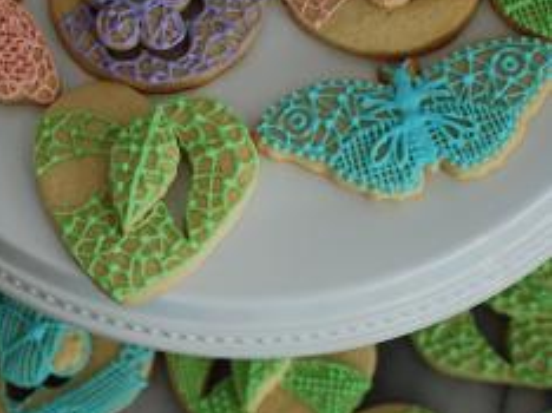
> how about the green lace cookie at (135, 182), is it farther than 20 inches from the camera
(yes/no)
yes
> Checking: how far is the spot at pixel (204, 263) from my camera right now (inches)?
32.3 inches
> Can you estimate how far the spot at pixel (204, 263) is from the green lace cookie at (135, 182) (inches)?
1.4 inches
